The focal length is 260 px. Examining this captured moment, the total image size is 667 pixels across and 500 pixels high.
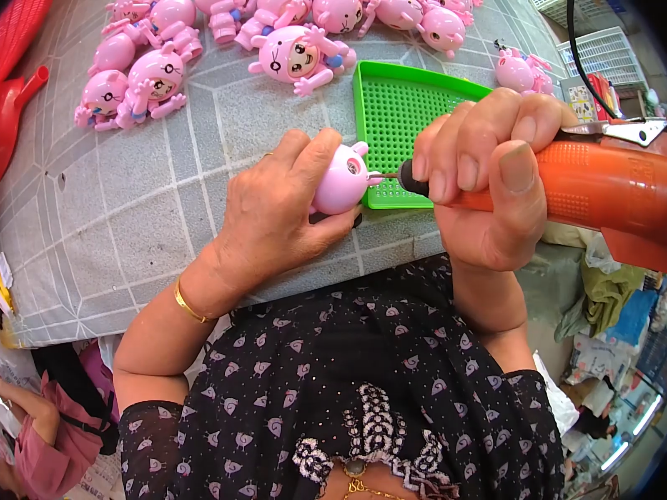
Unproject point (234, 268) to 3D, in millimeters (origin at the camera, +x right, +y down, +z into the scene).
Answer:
(-74, 14, 181)

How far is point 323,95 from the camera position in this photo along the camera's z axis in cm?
22.5

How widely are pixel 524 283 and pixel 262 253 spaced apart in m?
0.608

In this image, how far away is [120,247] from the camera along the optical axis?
21.7cm

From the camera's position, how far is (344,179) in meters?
0.189

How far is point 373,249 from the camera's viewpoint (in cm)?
26.5

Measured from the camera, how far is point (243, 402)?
0.149 m

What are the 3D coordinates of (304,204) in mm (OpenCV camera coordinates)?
(-20, -31, 172)

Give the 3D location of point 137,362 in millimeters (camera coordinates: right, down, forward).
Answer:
(-195, 115, 184)

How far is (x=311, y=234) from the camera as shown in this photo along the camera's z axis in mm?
195

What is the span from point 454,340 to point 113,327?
384mm

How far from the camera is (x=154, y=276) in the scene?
232mm

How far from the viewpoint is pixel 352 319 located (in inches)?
9.31

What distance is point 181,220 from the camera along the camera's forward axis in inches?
8.93

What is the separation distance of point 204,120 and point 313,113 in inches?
4.35

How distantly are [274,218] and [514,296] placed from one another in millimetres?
234
